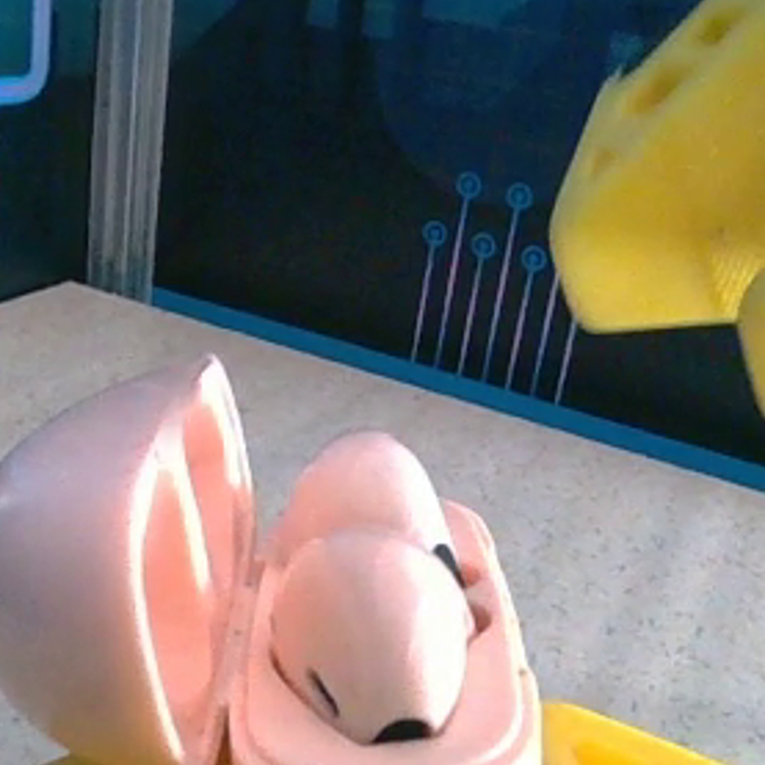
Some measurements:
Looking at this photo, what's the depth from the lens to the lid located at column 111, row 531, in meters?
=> Looks like 0.063 m.
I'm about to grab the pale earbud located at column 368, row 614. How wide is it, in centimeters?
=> roughly 1.3 cm
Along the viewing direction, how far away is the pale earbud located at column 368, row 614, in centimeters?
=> The pale earbud located at column 368, row 614 sits about 6.8 cm away.
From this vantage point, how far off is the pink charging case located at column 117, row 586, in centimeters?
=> Close to 6.1 cm.
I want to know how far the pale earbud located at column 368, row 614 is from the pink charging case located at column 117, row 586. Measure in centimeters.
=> approx 1.6 cm
